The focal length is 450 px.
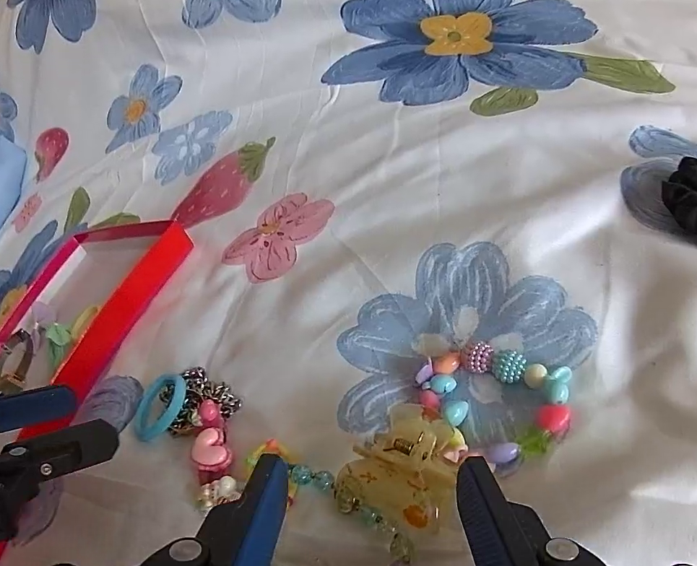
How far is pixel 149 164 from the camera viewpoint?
0.491m

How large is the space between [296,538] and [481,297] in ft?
0.420

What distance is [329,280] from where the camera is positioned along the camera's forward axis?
0.786 ft

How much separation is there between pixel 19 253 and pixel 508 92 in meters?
0.655

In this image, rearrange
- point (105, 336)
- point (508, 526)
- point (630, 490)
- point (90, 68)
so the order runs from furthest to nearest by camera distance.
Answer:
point (90, 68) → point (105, 336) → point (630, 490) → point (508, 526)

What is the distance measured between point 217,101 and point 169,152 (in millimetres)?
87

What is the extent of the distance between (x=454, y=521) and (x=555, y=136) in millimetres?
247

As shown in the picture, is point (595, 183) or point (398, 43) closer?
point (595, 183)

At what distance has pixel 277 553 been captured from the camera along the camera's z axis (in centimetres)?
13.9

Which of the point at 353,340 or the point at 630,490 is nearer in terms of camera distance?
the point at 630,490

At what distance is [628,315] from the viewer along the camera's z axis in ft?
0.526

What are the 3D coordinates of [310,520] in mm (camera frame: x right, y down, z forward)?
(-15, 87, 147)

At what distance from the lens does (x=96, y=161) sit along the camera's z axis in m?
0.557

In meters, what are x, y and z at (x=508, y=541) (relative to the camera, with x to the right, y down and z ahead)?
(0.031, 0.050, 0.072)

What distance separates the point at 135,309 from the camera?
29.5cm

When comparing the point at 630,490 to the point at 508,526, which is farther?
the point at 630,490

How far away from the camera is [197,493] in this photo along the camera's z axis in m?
0.169

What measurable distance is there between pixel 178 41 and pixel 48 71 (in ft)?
0.868

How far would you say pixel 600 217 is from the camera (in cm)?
19.6

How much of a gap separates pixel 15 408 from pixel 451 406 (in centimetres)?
21.6

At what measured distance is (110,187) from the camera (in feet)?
1.675

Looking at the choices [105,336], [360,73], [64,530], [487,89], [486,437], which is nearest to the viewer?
[486,437]

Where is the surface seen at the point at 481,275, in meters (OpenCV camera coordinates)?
(0.061, -0.004, 0.198)
